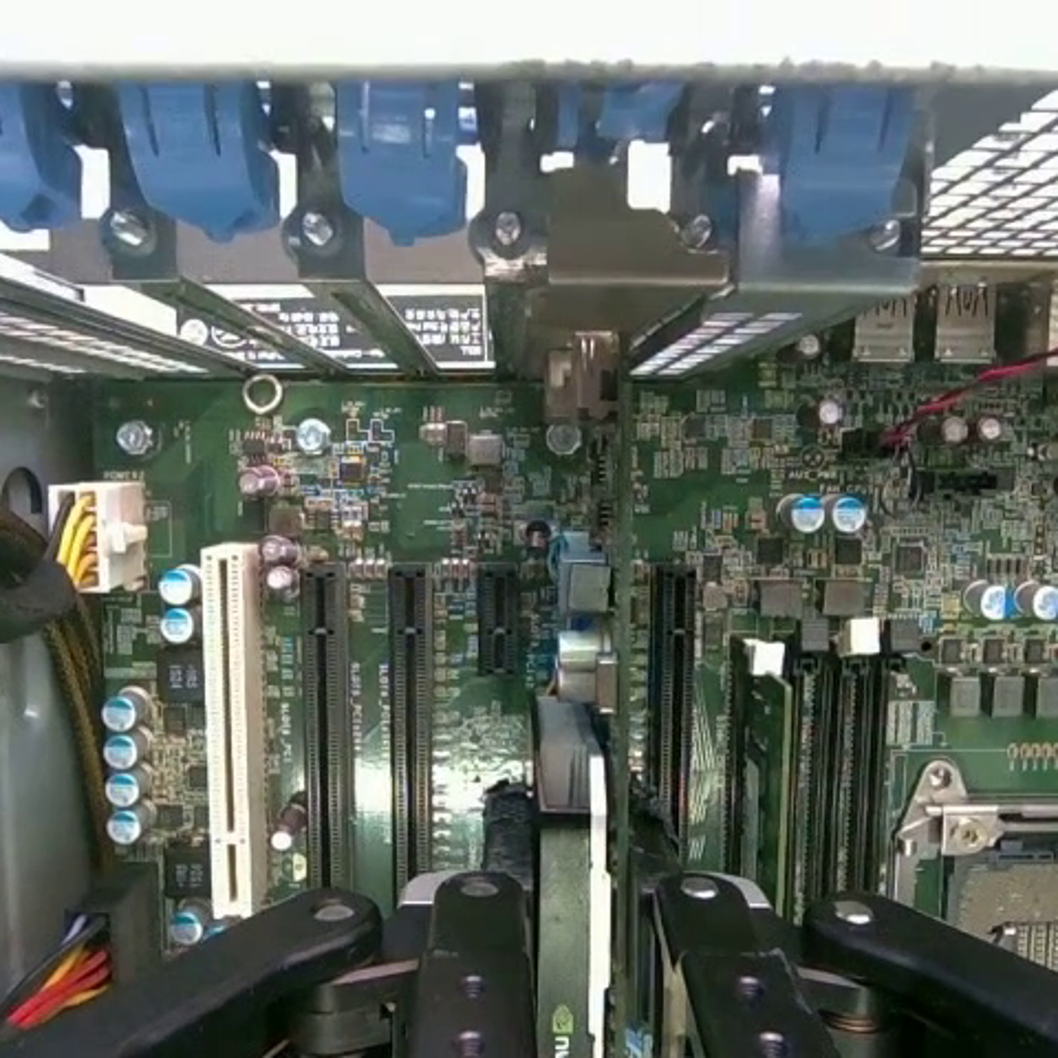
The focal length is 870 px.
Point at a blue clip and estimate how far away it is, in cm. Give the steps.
Pixel: (400, 155)
Edges: (338, 164), (461, 160)
Span in the image = √((461 - 338)² + (164 - 160)²) = 123 px
Real span ≈ 1.2 cm
Distance from the camera = focal length × real span / span in the image = 870 × 1.2 / 123 = 8.5 cm
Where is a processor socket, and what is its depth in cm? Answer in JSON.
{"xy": [1050, 871], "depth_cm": 21.2}
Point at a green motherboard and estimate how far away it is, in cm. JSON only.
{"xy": [1050, 574], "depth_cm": 20.7}
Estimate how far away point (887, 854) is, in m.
0.212
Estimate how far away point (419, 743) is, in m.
0.209
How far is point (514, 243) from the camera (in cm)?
9.3
